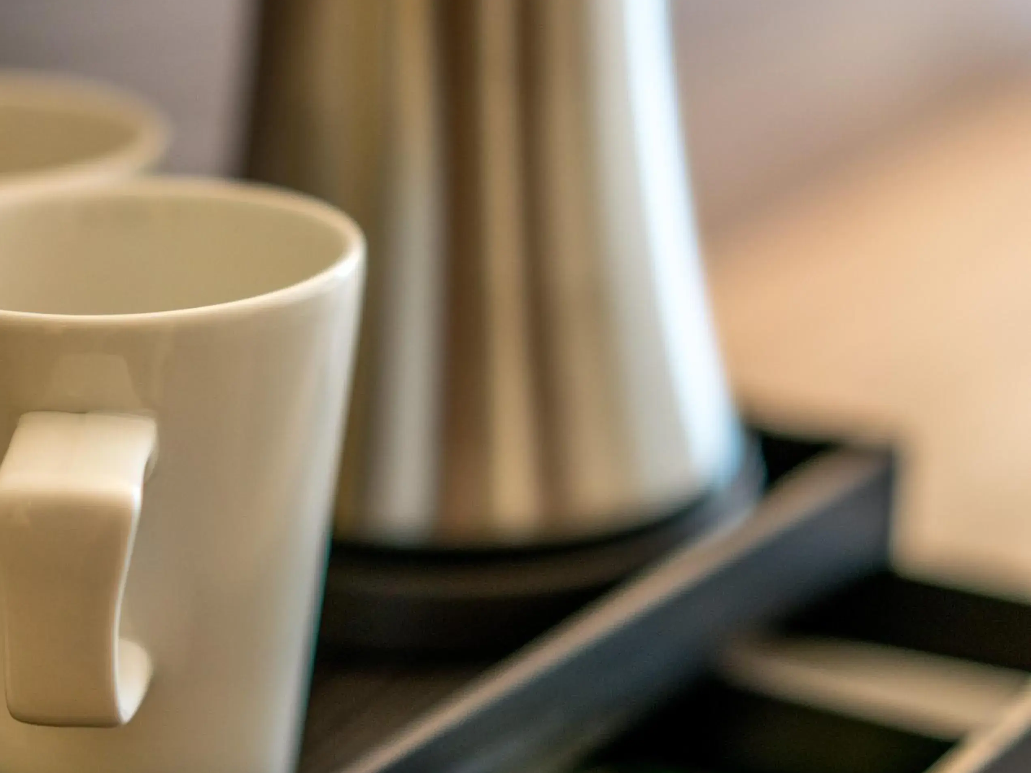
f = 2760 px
Given the mug rim near (117, 189) and the mug handle near (72, 565), return the one farther from the camera. the mug rim
How far does the black kettle base near (499, 584) lie from the point of view of this shot in mm? ~570 millimeters
Not the pixel distance, the real one: how far is the mug rim near (117, 189) from the black kettle base near (499, 584) in mm? ~119 millimeters
